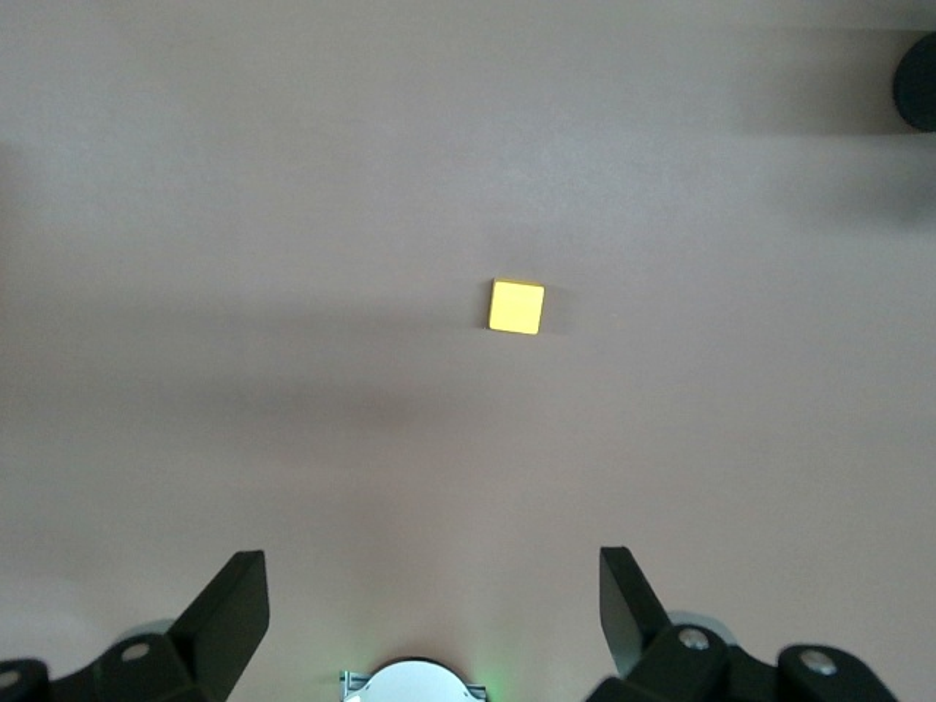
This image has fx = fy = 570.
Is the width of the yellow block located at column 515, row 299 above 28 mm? yes
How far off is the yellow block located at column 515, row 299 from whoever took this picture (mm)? about 570 mm
